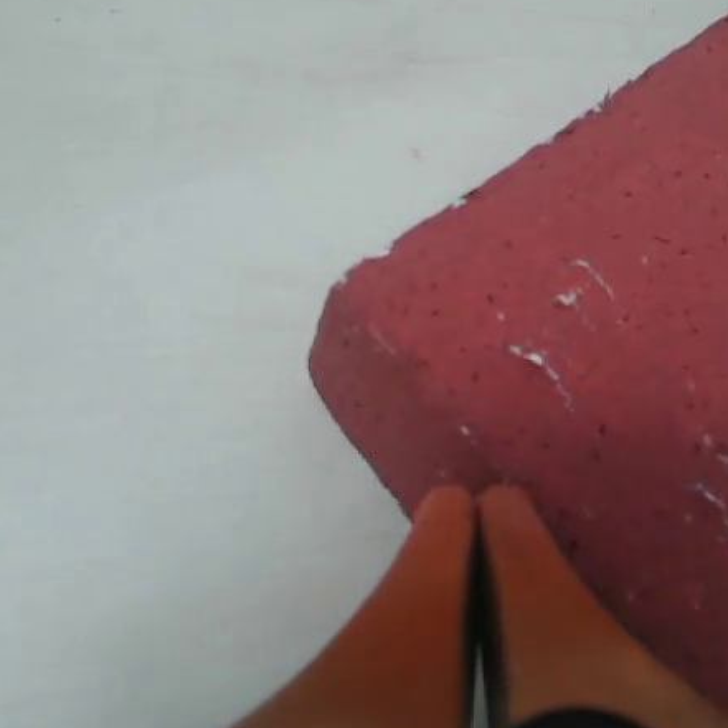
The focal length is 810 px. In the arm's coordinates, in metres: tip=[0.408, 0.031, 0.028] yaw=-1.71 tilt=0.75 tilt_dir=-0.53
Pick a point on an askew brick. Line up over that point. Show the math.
Askew brick: pixel (707, 322)
Where the gripper would land: (479, 551)
Offset right in the image: about 0.041 m
Offset up in the image: about 0.040 m
Image right, in the arm's axes = (cos(yaw), sin(yaw)) = (cos(-1.71), sin(-1.71)) = (-0.139, -0.990)
Image up, in the arm's axes = (-sin(yaw), cos(yaw)) = (0.990, -0.139)
Move = offset right * image right + offset up * image up = 0.041 * (-0.139, -0.990) + 0.040 * (0.990, -0.139) = (0.034, -0.046) m
New position = tip + move = (0.408, 0.031) + (0.034, -0.046) = (0.442, -0.015) m
Length of the move = sqrt(0.034^2 + (-0.046)^2) = 0.057 m
Lined up already (within 0.02 m)? 0.057 >= 0.02, so no
